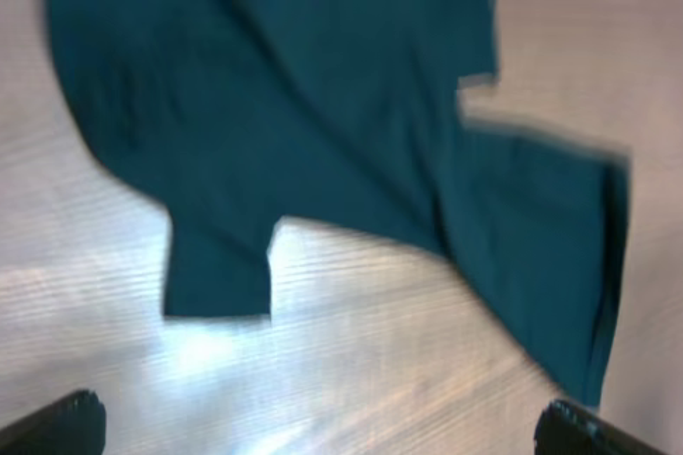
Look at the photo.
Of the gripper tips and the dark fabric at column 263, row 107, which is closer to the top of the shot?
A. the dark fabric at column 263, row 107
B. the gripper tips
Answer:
A.
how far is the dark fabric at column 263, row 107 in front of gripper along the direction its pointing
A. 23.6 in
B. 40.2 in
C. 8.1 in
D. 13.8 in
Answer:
D.
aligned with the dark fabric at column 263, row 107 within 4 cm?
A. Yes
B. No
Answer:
B.
